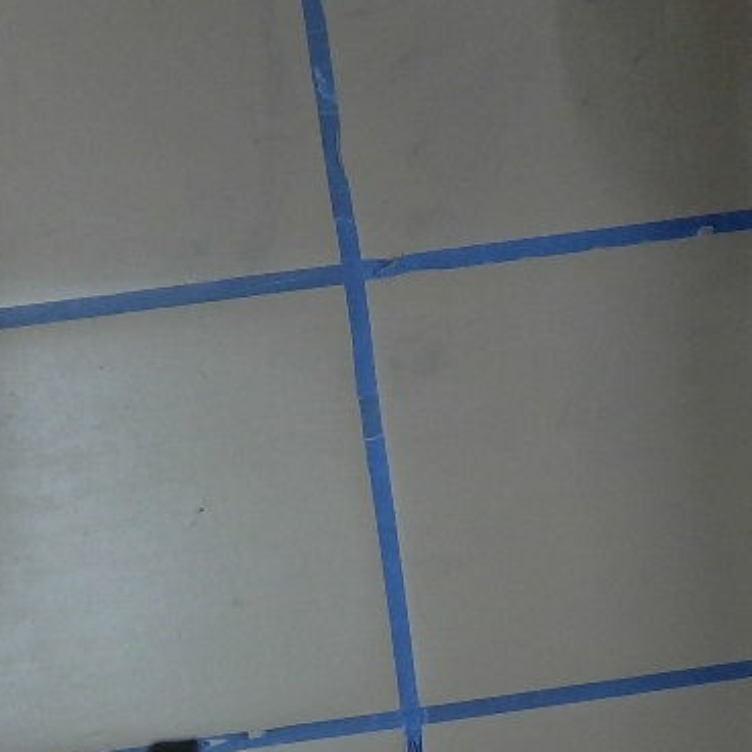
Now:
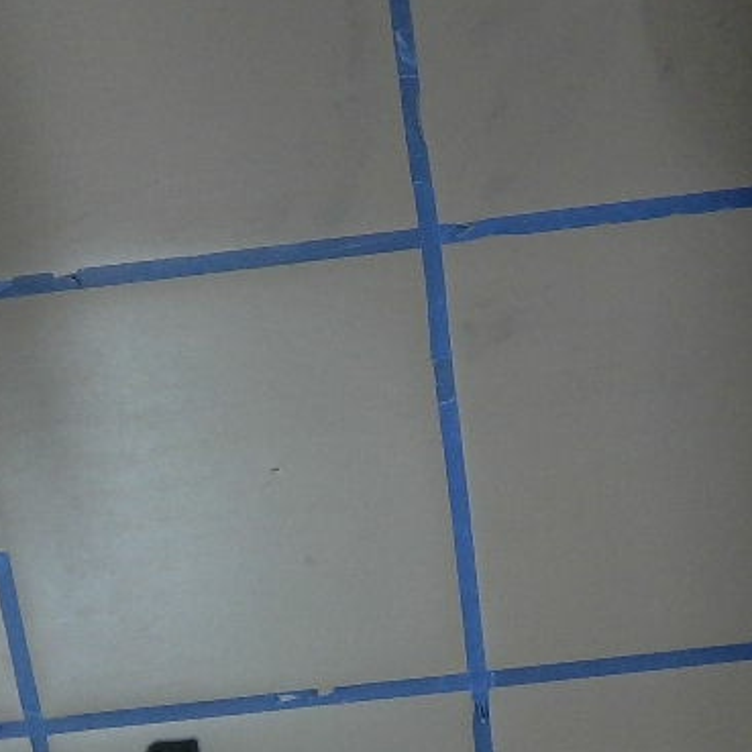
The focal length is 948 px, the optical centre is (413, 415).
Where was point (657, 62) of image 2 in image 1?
[575, 97]
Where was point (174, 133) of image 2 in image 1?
[88, 170]
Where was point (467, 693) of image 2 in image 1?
[400, 731]
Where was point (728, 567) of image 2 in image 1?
[658, 596]
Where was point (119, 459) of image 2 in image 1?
[38, 503]
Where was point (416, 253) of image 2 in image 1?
[339, 289]
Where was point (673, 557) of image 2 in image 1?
[603, 588]
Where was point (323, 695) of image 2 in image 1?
[254, 738]
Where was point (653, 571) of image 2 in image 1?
[584, 602]
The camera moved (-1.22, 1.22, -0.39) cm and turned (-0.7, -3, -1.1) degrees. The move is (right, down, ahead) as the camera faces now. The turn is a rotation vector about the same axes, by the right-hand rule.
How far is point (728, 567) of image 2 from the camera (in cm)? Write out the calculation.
In image 1: (658, 596)
Lens distortion: small
With the camera's turn undone = (658, 596) rotated by (0.7, 3, 1.1) degrees = (708, 592)
Disparity in y = 592 − 567 = 25 px
Pixels from centre = 592 − 415 = 177 px
Depth = (focal length × move down − pixels from centre × move ahead) ÷ disparity = (948 × 1.22 − 177 × (-0.39)) ÷ 25 = (1156.56 − (-69.03)) ÷ 25 = 1225.59 ÷ 25 = 49.0 cm
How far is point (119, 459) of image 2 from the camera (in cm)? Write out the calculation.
In image 1: (38, 503)
Lens distortion: small
With the camera's turn undone = (38, 503) rotated by (0.7, 3, 1.1) degrees = (93, 483)
Disparity in x = 93 − 119 = -26 px
Pixels from centre = 93 − 413 = -320 px
Depth = (focal length × move right − pixels from centre × move ahead) ÷ disparity = (948 × (-1.22) − (-320) × (-0.39)) ÷ (-26) = (-1156.56 − 124.8) ÷ (-26) = -1281.36 ÷ (-26) = 49.3 cm
